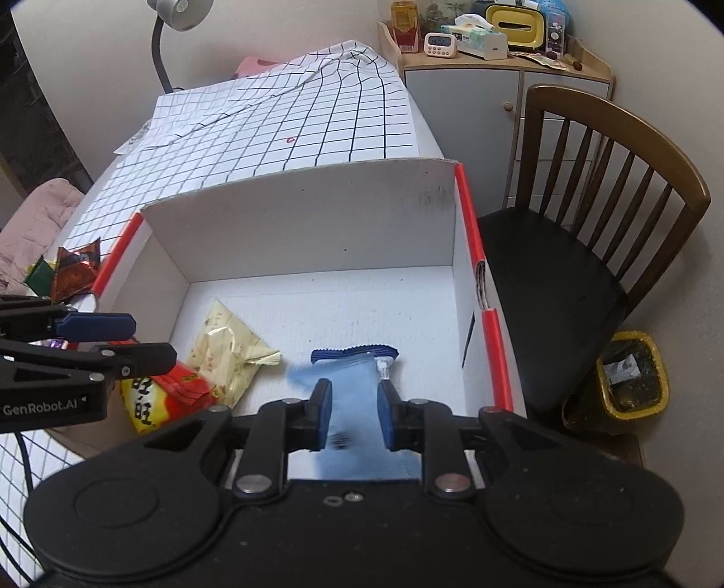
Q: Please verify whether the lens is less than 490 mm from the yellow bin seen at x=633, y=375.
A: no
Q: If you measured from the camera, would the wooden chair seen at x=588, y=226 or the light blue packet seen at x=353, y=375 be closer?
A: The light blue packet is closer to the camera.
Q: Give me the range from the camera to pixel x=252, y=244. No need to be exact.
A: Depth: 289 mm.
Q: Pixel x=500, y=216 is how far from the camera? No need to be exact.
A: I'd say 754 mm.
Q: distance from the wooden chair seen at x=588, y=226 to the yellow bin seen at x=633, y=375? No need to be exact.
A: About 412 mm, straight-line.
